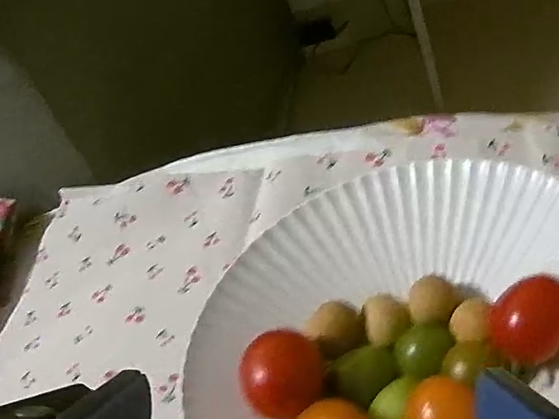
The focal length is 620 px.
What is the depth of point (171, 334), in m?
0.356
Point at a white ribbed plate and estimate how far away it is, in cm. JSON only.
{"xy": [489, 223], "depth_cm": 29.6}
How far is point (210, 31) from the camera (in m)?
0.726
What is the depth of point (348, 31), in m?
1.195
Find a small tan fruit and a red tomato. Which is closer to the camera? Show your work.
Small tan fruit: at (383, 314), depth ~ 28.0 cm
Red tomato: at (282, 369), depth ~ 24.6 cm
Compare the depths: 24.6 < 28.0
Closer to the camera: red tomato
